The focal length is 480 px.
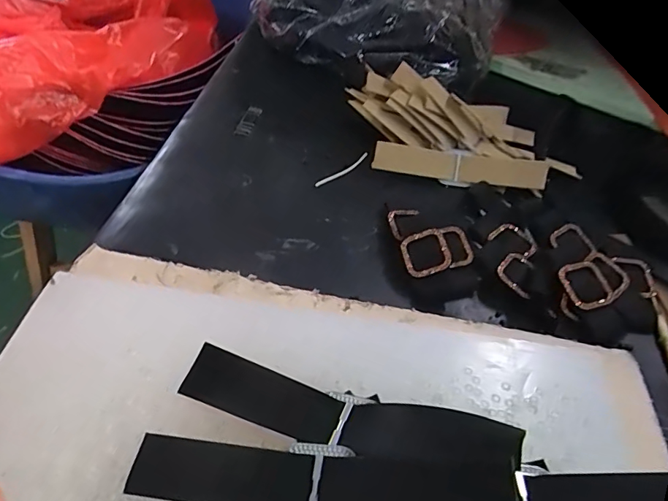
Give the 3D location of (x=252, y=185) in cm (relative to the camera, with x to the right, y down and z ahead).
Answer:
(-5.9, -4.7, 34.5)

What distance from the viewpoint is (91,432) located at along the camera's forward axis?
17.1cm

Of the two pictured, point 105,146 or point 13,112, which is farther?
point 105,146

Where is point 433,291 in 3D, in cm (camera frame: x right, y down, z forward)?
(6.2, 2.6, 29.6)

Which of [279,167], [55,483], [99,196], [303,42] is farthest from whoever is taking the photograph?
[303,42]

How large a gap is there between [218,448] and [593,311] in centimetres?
22.0

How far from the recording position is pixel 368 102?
0.402 m

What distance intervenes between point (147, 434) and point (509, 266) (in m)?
0.228

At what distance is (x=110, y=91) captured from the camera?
44.2 centimetres

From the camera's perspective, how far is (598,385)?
221 mm

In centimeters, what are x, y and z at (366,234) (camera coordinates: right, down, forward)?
(2.2, -1.1, 32.8)

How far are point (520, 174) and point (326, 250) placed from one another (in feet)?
0.555

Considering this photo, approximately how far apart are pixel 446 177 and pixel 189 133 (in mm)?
208

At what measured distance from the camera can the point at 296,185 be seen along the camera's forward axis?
35.0cm

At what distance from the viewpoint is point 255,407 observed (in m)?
0.179

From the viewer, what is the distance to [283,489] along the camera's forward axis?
158mm

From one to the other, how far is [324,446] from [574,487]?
0.090 meters

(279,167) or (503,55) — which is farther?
(503,55)

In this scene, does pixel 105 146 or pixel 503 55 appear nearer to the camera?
pixel 105 146

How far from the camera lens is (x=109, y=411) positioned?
0.176 meters

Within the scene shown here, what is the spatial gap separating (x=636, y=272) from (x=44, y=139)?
1.628 feet

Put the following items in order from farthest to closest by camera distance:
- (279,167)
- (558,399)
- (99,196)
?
(99,196), (279,167), (558,399)

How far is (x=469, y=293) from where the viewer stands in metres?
0.302
